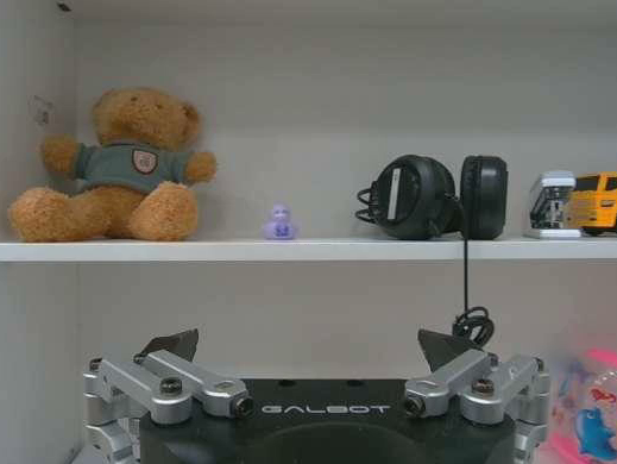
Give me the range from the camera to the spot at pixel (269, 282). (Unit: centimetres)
71.5
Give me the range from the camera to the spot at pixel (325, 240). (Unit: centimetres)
56.9
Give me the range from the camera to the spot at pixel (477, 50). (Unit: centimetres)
73.3
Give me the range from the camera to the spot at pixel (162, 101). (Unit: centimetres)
62.0
